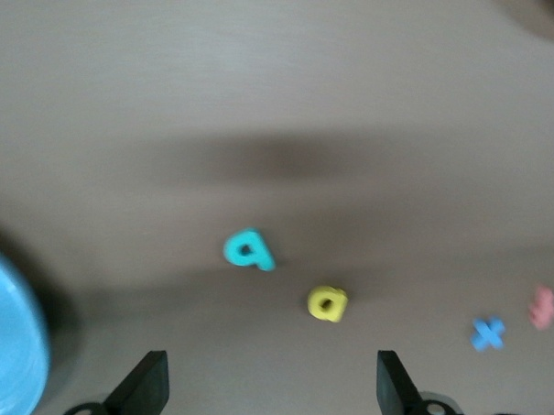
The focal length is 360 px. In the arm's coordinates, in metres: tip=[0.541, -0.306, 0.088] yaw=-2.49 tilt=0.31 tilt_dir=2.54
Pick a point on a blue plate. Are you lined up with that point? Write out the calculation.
Blue plate: at (25, 352)
Spot straight below the gripper: (267, 267)
Offset right in the picture ≈ -0.170 m
Offset up in the picture ≈ -0.050 m
Picture right, in the arm's axes = (cos(yaw), sin(yaw)) = (cos(-2.49), sin(-2.49)) = (-0.795, -0.606)
Picture up, in the arm's axes = (-sin(yaw), cos(yaw)) = (0.606, -0.795)
Move = offset right × picture right + offset up × picture up = -0.170 × (-0.795, -0.606) + (-0.050) × (0.606, -0.795) = (0.105, 0.143) m
Goal = tip + move = (0.541, -0.306) + (0.105, 0.143) = (0.646, -0.163) m
Distance to move = √(0.105² + 0.143²) = 0.177 m
Lined up (within 0.02 m)? 0.177 ≥ 0.02, so no
